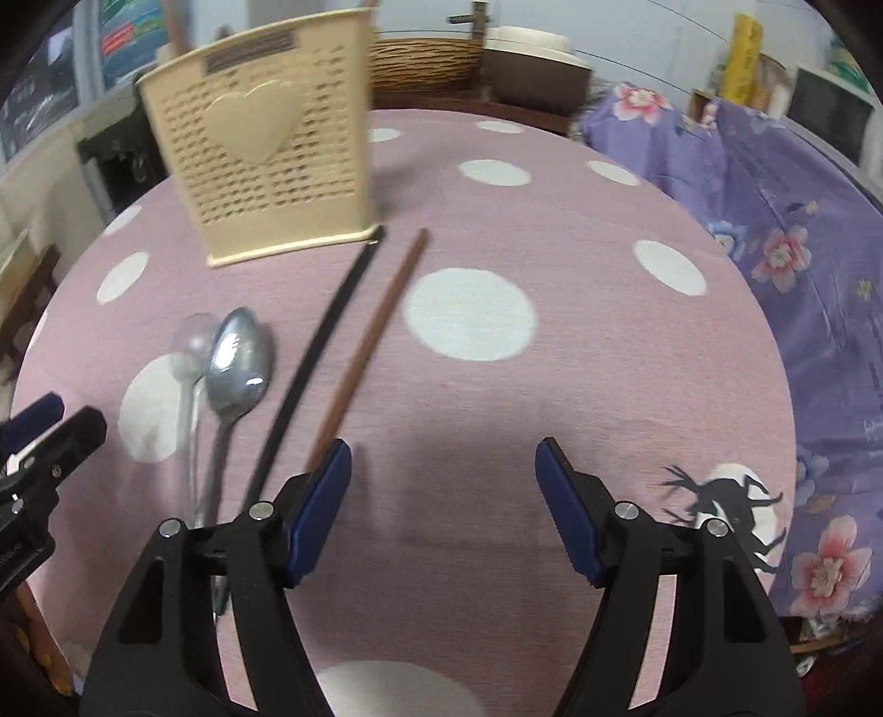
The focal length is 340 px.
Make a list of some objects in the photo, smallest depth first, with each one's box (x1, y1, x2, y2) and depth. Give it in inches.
- metal spoon: [194, 307, 272, 528], 5.3 in
- metal spoon: [171, 313, 218, 527], 5.8 in
- dark brown container: [485, 49, 591, 116], 19.0 in

